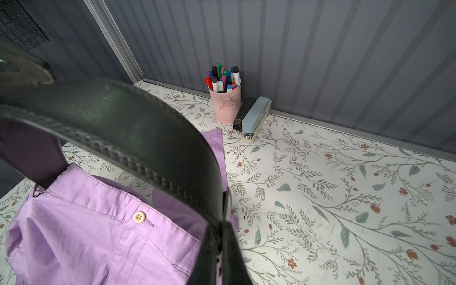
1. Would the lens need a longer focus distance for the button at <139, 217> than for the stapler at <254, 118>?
No.
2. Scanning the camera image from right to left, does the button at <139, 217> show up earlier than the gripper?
No.
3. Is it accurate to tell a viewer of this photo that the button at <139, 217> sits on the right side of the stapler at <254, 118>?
No.
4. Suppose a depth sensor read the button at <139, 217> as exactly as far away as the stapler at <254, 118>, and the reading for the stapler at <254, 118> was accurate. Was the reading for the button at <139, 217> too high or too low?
Too high.
